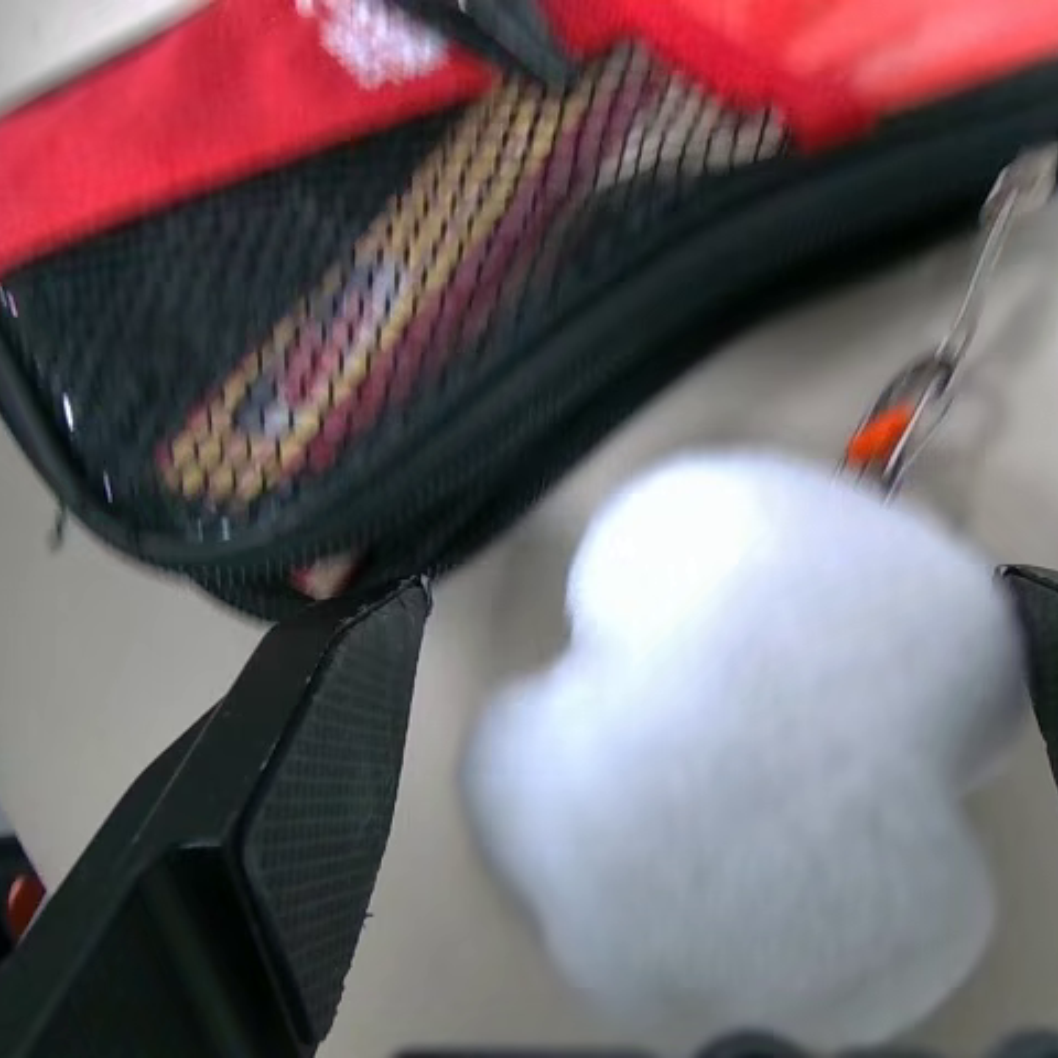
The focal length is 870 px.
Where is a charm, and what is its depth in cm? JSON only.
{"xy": [754, 730], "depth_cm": 8.3}
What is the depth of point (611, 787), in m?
0.086
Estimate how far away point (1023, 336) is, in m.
0.123
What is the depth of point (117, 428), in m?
0.123
